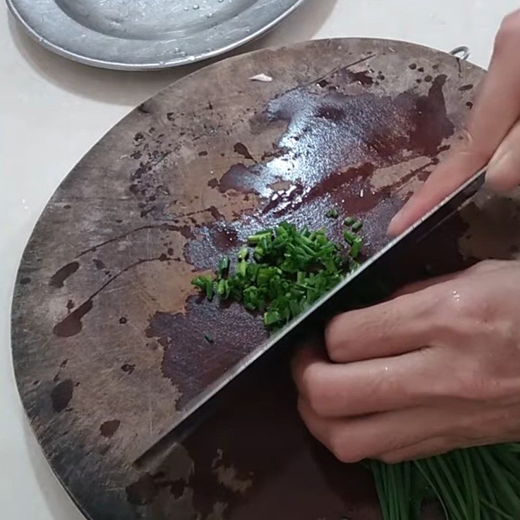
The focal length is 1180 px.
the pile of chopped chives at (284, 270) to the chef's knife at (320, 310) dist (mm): 56
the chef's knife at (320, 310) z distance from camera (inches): 20
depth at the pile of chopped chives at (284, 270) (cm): 56
